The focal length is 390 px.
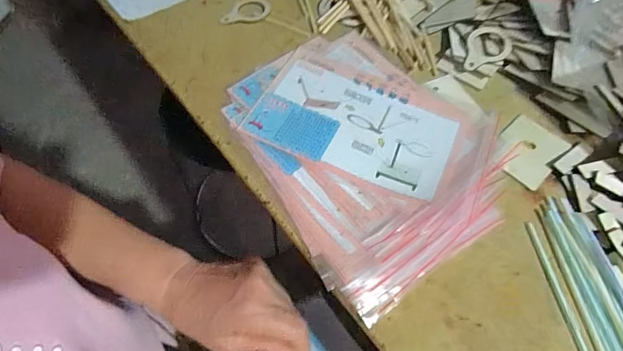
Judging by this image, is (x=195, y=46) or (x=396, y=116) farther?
(x=195, y=46)

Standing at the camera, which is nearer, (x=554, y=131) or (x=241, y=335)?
(x=241, y=335)

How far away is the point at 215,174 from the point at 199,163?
7.0 cm

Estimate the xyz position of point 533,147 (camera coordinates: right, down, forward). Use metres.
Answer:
(0.234, -0.029, 0.412)

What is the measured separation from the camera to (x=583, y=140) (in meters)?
0.416

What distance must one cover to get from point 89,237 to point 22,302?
99mm

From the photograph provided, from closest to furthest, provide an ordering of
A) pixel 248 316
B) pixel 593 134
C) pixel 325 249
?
pixel 248 316
pixel 325 249
pixel 593 134

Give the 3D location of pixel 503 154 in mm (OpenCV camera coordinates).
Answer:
(195, -22, 397)

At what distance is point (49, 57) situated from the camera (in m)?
1.515

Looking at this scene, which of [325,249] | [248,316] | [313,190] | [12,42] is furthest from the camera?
[12,42]

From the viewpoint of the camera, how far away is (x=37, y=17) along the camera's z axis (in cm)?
149.4

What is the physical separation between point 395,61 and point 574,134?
0.690 ft

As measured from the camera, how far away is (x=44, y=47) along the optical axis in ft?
4.994

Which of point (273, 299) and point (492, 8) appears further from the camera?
point (492, 8)

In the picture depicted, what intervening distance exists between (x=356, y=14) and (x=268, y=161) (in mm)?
245

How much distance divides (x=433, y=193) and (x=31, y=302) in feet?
1.048

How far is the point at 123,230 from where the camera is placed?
35.6 centimetres

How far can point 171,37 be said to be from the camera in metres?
0.475

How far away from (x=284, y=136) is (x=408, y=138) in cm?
13.1

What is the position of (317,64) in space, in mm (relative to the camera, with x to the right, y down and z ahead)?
(7, -131, 461)

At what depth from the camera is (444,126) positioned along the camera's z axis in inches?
16.51

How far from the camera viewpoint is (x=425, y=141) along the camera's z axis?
40.7cm

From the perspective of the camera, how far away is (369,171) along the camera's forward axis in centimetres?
38.4
